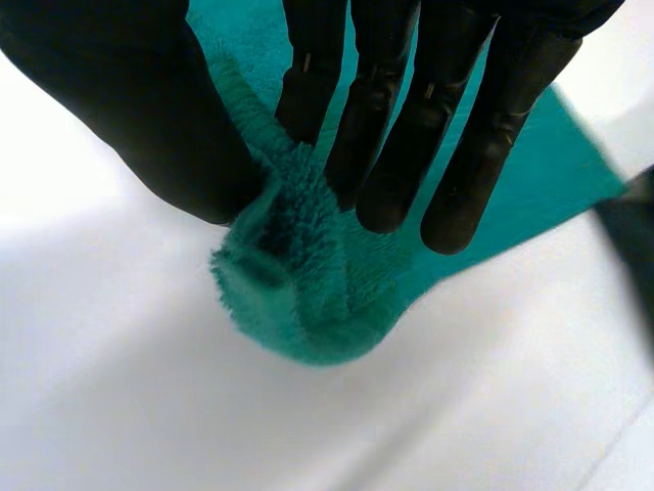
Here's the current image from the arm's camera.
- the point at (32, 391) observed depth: 182 millimetres
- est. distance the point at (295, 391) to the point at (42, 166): 168 millimetres
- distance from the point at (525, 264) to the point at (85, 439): 272 millimetres
